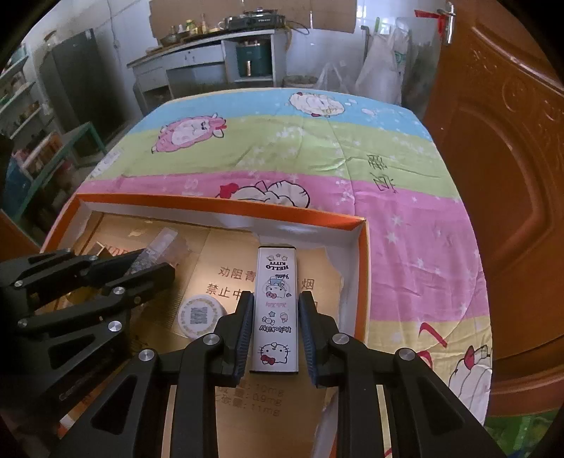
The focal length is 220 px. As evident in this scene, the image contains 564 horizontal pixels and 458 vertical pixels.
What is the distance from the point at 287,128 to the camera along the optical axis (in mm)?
245

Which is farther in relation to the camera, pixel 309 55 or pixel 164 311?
pixel 309 55

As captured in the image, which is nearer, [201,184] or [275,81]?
[201,184]

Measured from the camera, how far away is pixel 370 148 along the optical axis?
224 mm

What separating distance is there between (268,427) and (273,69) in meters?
1.545

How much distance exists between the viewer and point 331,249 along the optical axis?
143mm

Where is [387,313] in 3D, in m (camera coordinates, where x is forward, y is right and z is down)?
(0.127, 0.073, 0.048)

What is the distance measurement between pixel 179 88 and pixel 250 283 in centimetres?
188.5

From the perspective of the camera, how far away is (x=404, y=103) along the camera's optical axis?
37.80 inches

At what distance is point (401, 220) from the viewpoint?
16.7 cm

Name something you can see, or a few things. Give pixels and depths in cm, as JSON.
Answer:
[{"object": "glossy rectangular Hello Kitty box", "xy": [276, 309], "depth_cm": 11.5}]

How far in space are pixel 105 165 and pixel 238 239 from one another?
0.289m

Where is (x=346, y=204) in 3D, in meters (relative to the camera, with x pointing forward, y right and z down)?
(0.177, 0.058, -0.031)

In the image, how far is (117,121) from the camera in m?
1.763

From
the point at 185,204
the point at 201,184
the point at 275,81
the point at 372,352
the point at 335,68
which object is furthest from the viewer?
the point at 275,81

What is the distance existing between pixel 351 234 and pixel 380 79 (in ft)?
3.849

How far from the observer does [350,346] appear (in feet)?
0.242

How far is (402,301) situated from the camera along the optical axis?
0.130 m
